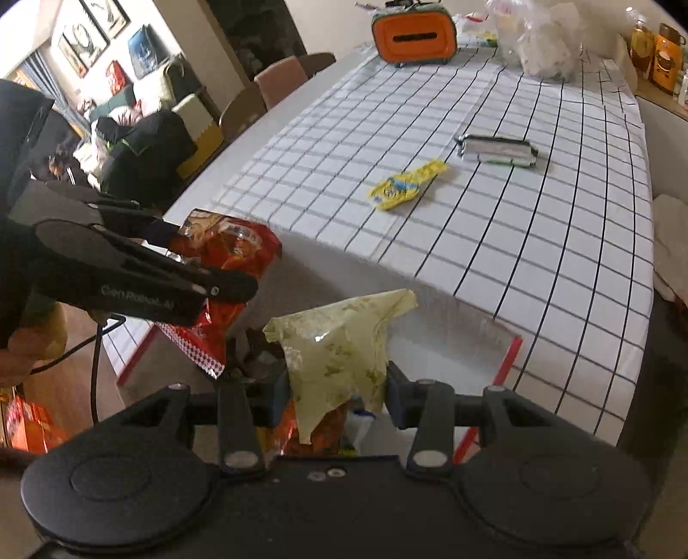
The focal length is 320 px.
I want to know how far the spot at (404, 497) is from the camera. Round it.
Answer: I'd estimate 5 cm.
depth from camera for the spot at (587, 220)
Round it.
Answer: Around 30 cm.
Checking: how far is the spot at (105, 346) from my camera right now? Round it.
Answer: Around 45 cm.
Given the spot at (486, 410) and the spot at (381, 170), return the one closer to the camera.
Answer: The spot at (486, 410), it seems.
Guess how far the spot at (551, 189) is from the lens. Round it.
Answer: Depth: 33 cm.
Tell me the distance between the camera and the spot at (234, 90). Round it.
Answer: That's 193 cm.
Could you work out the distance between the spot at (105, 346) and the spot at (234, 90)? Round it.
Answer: About 220 cm apart.
